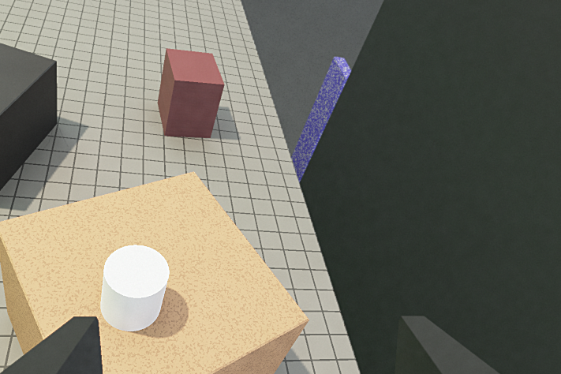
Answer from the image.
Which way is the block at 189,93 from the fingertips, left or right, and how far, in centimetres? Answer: left 5.4 centimetres
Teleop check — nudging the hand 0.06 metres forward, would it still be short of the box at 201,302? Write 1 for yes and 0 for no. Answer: 1
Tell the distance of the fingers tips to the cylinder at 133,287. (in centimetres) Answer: 10.1 centimetres
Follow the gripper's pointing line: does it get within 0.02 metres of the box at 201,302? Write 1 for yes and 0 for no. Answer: 0
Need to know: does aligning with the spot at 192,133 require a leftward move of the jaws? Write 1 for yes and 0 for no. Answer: 1
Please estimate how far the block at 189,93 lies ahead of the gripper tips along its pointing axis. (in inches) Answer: 13.5 inches
